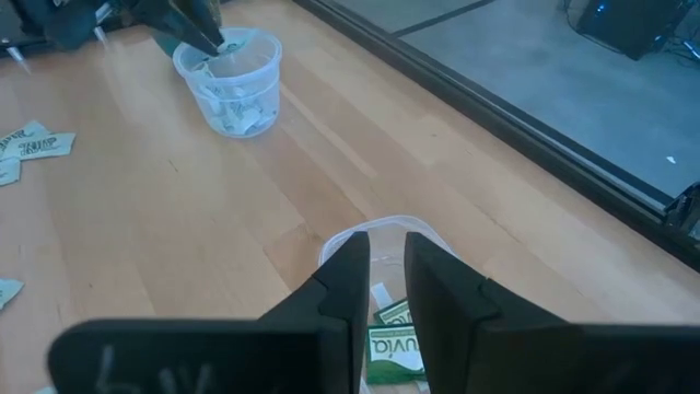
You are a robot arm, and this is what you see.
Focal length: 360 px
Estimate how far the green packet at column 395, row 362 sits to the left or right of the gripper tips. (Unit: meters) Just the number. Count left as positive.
-0.02
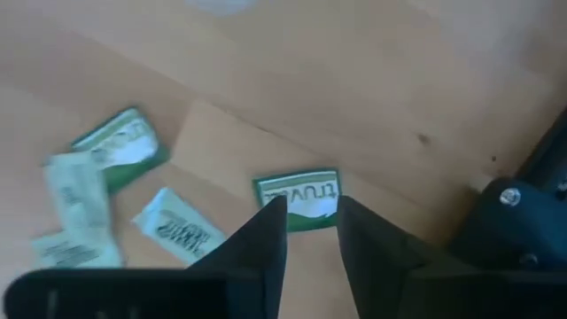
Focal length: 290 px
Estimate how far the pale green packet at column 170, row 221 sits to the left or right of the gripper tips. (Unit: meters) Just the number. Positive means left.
+0.08
